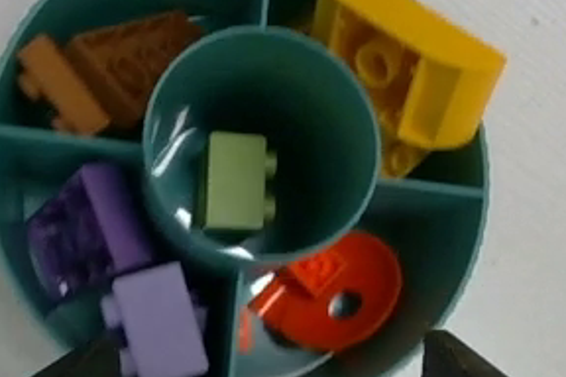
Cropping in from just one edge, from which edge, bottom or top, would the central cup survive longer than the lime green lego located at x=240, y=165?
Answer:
bottom
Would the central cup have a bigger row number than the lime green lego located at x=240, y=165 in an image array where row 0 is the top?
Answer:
no
